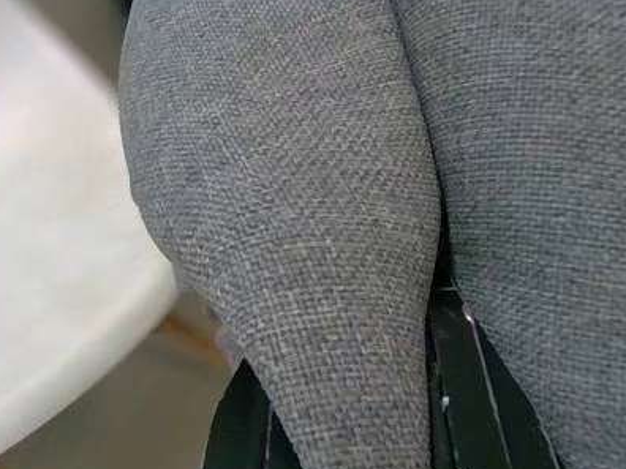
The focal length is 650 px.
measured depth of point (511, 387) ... 75 mm
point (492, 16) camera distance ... 94 mm
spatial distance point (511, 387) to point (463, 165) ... 34 mm
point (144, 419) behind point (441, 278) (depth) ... 793 mm
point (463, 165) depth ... 94 mm
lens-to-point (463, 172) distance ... 94 mm
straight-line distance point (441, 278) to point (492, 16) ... 40 mm
